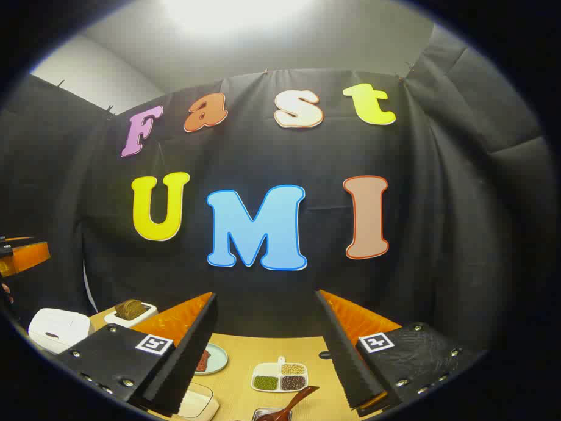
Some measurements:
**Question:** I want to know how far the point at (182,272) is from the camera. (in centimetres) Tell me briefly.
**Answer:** I'd say 65.0 cm.

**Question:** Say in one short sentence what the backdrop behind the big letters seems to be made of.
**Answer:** It seems to be made of black fabric.

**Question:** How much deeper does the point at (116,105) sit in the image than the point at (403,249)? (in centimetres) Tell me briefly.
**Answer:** Roughly 39.1 cm.

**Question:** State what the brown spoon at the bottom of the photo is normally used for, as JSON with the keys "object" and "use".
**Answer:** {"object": "brown spoon", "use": "scooping, stirring or serving food"}

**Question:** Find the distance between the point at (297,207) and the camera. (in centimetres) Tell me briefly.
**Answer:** About 62.2 cm.

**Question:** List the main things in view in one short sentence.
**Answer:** In view are colourful letters on a black backdrop, two gripper fingers with orange parts and square markers, and a table with a plate, a sectioned dish of food, a brown spoon and some pale containers.

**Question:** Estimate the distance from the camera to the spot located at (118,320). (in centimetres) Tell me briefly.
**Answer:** That's 35.7 cm.

